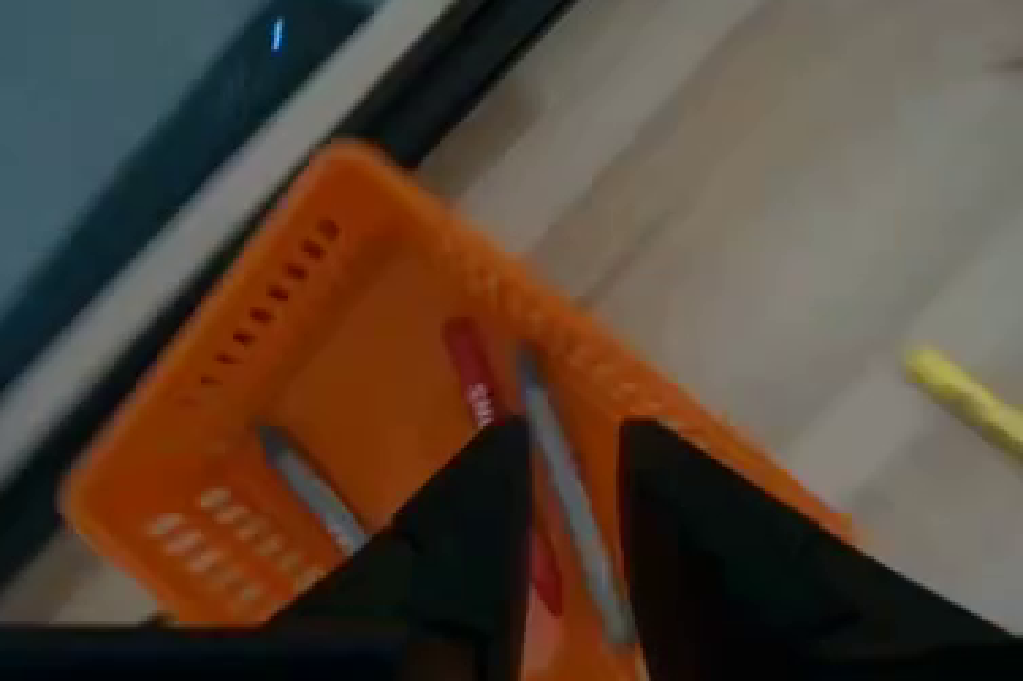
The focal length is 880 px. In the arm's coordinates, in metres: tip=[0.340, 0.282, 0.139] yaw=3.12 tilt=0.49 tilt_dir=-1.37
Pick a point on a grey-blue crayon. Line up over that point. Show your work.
Grey-blue crayon: pixel (587, 549)
Spot straight below the gripper: (608, 444)
Gap right in the picture ≈ -0.006 m
Gap up in the picture ≈ -0.028 m
Picture right, in the arm's axes = (cos(yaw), sin(yaw)) = (cos(3.12), sin(3.12)) = (-1.000, 0.022)
Picture up, in the arm's axes = (-sin(yaw), cos(yaw)) = (-0.022, -1.000)
Move = gap right * picture right + gap up * picture up = -0.006 * (-1.000, 0.022) + (-0.028) * (-0.022, -1.000) = (0.007, 0.028) m
Target = tip + move = (0.340, 0.282) + (0.007, 0.028) = (0.347, 0.310) m
Distance to move = sqrt(0.007^2 + 0.028^2) = 0.029 m
Lined up before moving (within 0.02 m)? 0.029 >= 0.02, so no
